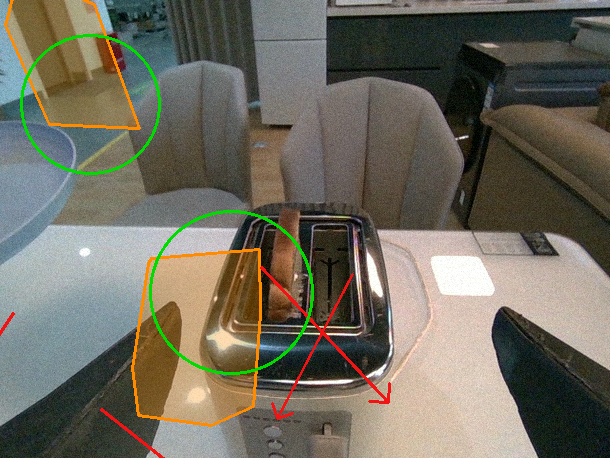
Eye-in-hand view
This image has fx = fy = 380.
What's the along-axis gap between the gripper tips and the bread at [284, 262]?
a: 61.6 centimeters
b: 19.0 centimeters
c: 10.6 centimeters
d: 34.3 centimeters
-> b
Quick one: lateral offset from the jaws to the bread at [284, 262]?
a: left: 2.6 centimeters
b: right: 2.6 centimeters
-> a
